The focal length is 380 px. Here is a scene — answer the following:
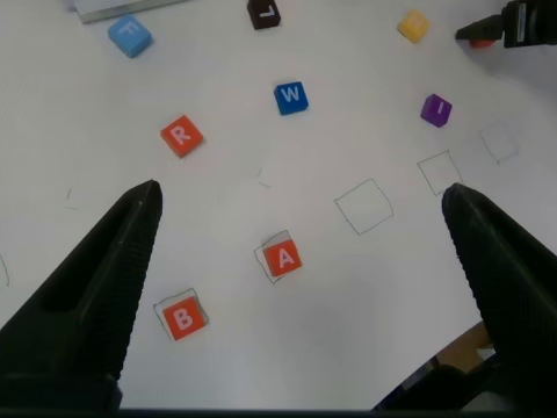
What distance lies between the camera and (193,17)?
0.41 m

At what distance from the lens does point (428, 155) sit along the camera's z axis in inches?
18.33

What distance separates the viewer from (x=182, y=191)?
37.2 cm

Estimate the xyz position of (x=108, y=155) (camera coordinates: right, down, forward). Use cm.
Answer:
(-16.4, -5.2, 35.7)

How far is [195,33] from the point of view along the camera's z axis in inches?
15.85

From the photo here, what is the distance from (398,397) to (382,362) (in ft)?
0.18

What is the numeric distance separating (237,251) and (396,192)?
0.661ft

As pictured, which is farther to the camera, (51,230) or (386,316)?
(386,316)

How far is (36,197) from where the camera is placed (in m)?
0.33

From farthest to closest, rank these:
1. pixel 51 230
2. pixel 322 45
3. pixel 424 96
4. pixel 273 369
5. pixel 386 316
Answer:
1. pixel 424 96
2. pixel 322 45
3. pixel 386 316
4. pixel 273 369
5. pixel 51 230

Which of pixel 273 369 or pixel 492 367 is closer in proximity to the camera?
pixel 273 369

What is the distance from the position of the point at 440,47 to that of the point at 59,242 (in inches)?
20.09

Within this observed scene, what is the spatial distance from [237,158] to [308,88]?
0.12m

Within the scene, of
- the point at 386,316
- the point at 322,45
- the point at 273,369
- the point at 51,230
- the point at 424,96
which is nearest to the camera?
the point at 51,230

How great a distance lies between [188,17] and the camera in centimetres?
40.3

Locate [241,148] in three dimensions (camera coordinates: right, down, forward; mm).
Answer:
(-39, -65, 397)

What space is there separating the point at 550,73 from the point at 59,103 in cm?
65.2

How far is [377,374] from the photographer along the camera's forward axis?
0.40 meters

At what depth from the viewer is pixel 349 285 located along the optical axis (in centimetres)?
40.6

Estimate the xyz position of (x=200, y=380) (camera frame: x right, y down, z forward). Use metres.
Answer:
(-0.073, 0.160, 0.347)

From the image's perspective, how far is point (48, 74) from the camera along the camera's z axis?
0.35 metres

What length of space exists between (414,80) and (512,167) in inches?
6.97

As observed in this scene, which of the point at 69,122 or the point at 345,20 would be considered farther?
the point at 345,20
